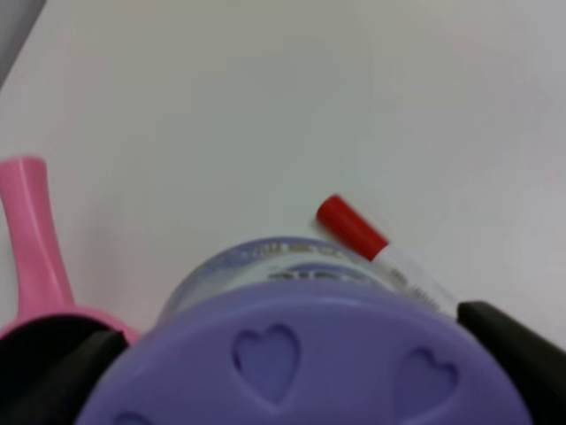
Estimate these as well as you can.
How do pixel column 26, row 38 and pixel column 401, row 242 compare, which is closer to the camera?
Pixel column 401, row 242.
distance camera pixel column 462, row 54
28.9 cm.
If I'm looking through this camera, how far away is pixel column 427, row 189?
26.5 cm.
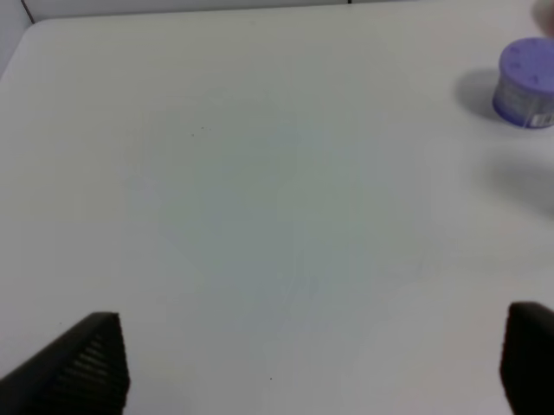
How do pixel column 415, row 307 and pixel column 431, row 50 compare, which is closer to the camera?
Pixel column 415, row 307.
distance camera pixel column 260, row 175
48.6 cm.
If I'm looking through this camera, how far away is pixel column 31, row 28?
68.1 cm.
